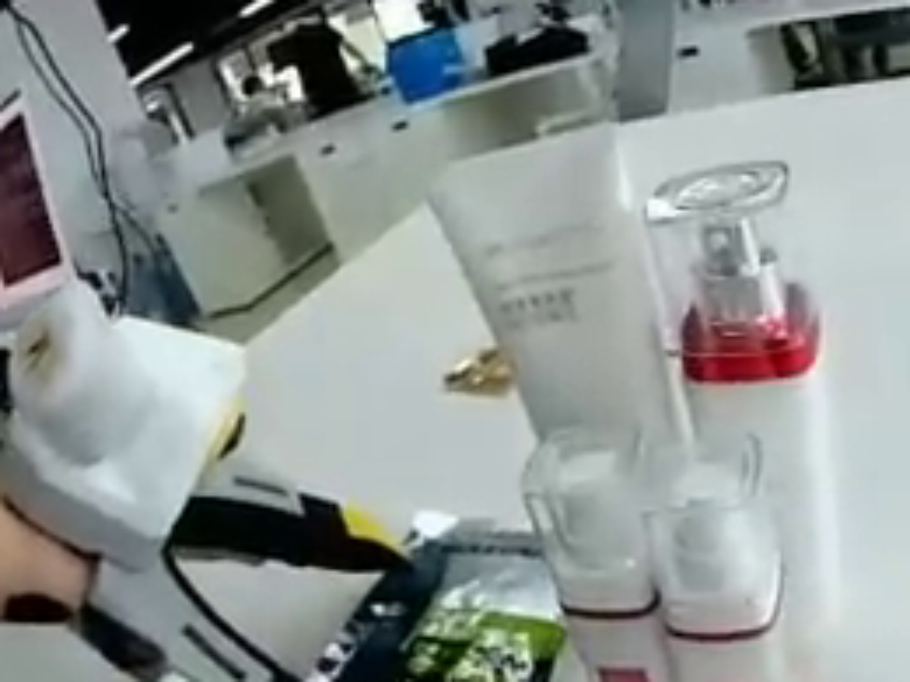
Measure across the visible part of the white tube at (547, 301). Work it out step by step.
Physical span ≈ 5.0 cm
Edge pixels: (488, 318), (650, 274)
Span in pixels = √((650 - 488)² + (318 - 274)²) = 168 px
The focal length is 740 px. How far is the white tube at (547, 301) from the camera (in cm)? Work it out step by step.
Distance = focal length × physical span / span in pixels = 740 × 5.0 / 168 = 22.0 cm
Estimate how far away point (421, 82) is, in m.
2.774
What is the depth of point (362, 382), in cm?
59.3
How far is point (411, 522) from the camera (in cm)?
40.1
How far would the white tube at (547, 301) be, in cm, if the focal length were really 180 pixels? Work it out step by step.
Distance = focal length × physical span / span in pixels = 180 × 5.0 / 168 = 5.4 cm
